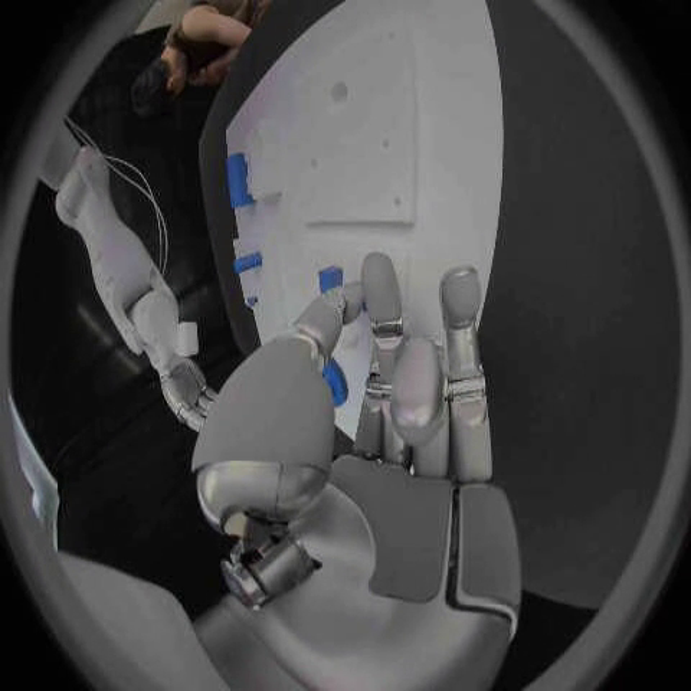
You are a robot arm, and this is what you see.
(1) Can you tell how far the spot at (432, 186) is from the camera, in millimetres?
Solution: 102 mm
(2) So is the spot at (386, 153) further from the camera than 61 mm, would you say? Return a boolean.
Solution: True
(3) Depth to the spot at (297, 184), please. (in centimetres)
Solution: 17.1 cm
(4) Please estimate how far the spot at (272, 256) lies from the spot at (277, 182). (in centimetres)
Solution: 8.3 cm
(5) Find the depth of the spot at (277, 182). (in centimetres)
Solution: 18.1 cm
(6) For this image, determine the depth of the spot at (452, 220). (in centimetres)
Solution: 10.2 cm
